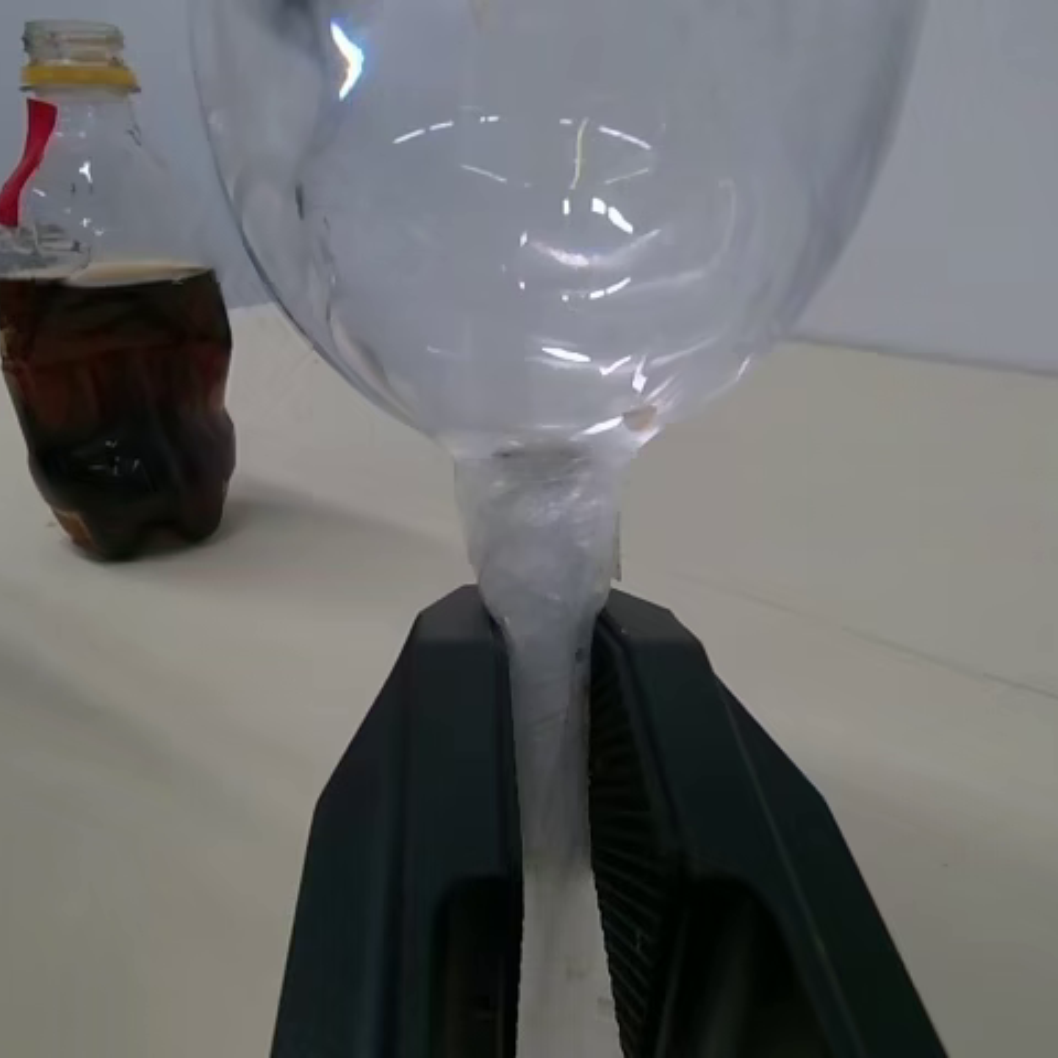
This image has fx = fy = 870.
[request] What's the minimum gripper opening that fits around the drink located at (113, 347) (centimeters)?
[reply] roughly 6.3 centimeters
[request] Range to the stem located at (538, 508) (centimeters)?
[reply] roughly 8.5 centimeters
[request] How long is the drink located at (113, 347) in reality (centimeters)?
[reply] roughly 9.1 centimeters
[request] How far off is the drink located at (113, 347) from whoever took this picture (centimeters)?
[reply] roughly 26.1 centimeters
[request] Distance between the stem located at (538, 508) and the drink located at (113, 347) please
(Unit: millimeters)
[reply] roughly 214 millimeters
